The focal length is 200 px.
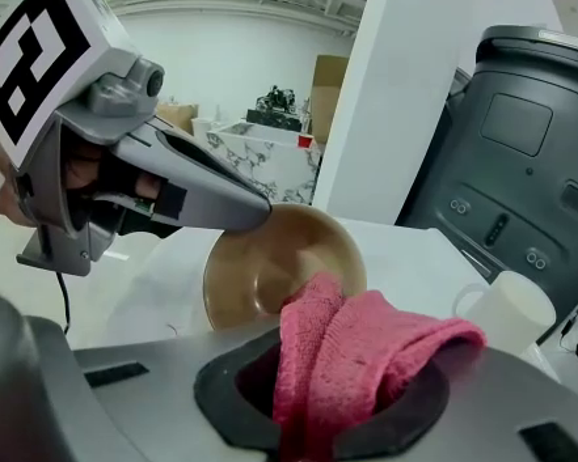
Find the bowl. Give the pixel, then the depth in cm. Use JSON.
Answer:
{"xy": [261, 266], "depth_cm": 17.1}

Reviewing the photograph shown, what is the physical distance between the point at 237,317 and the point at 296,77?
407.9cm

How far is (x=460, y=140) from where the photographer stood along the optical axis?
0.376m

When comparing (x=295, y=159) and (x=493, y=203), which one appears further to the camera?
(x=295, y=159)

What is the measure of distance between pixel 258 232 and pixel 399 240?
28.1 cm

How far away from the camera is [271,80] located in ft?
10.165

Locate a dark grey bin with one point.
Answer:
(535, 135)

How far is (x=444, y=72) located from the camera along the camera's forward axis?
0.309 m

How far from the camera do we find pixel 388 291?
10.02 inches

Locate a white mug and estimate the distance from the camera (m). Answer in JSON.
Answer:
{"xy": [502, 313], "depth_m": 0.122}

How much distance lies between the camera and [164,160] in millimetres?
90

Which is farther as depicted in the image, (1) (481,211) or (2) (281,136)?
(2) (281,136)

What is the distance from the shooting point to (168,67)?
292.8 cm

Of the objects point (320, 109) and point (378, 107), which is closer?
point (378, 107)

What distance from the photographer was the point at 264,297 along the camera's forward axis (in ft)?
0.550

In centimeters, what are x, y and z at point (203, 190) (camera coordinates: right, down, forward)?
(-4.7, -2.1, 10.5)

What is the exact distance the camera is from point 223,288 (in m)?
0.157

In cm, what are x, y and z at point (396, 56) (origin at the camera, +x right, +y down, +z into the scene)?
(22.9, -40.2, 31.0)

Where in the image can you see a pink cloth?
(358, 355)

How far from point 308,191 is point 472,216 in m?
0.628

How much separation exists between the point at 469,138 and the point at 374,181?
0.294m
